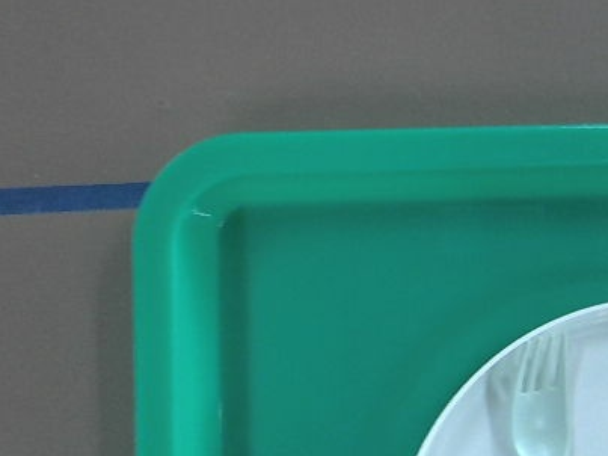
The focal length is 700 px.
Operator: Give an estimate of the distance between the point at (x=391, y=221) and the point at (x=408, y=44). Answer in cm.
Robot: The distance is about 7cm.
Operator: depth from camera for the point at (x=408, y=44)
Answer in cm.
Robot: Roughly 27cm from the viewpoint.
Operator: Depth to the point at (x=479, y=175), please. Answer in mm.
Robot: 241mm from the camera.
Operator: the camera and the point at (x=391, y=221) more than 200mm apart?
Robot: yes
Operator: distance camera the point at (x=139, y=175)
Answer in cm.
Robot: It's about 27cm away.
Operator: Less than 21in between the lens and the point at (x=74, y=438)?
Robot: yes
